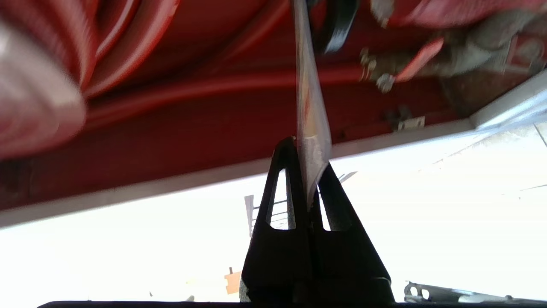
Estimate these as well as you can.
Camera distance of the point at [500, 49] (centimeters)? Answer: It's about 32.5 cm away.
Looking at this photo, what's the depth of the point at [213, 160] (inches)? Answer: About 13.6 in from the camera.
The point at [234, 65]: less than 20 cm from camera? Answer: No.
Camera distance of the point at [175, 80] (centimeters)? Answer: I'd estimate 31.2 cm.
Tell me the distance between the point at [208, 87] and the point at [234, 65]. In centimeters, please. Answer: Around 4.2 cm, point to point.
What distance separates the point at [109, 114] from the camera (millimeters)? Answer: Maybe 308 mm.
